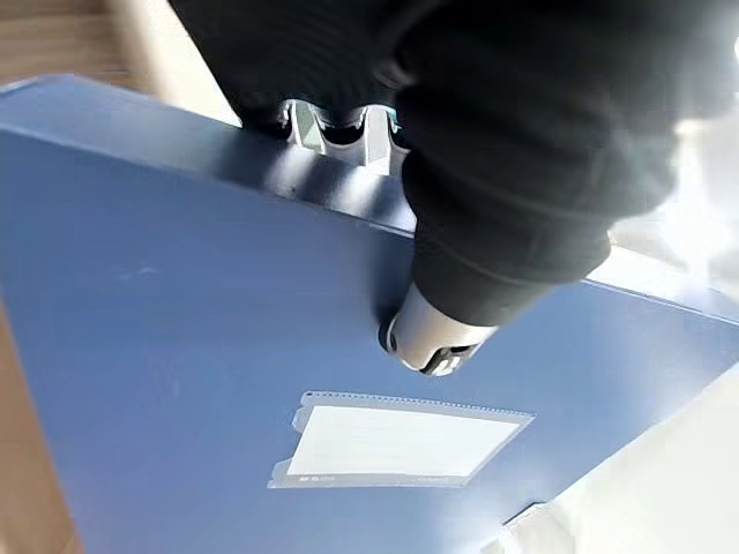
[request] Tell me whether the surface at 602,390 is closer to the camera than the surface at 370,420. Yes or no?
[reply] No
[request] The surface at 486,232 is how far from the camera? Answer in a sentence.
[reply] The estimated depth of the surface at 486,232 from the camera is 2.7 inches.
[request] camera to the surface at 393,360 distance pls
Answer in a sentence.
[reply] The z-distance from the camera to the surface at 393,360 is 4.9 inches.
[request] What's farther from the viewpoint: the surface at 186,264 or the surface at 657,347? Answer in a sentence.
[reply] From the camera's viewpoint, the farther of the surface at 186,264 and the surface at 657,347 is the surface at 657,347.
